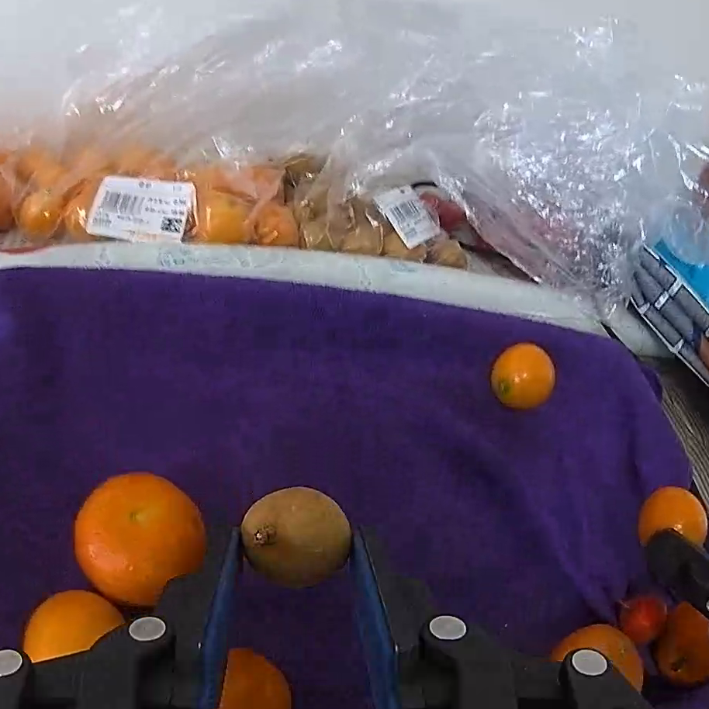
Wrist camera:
Would it be wrong to deny that the brown oval kiwi is to the right of the large orange mandarin at (138, 537), from the camera's perspective?
A. yes
B. no
=> A
Suppose the large orange mandarin at (138, 537) is to be moved into the brown oval kiwi's column of the photo. Is the needed shift toward the right?
A. no
B. yes
=> B
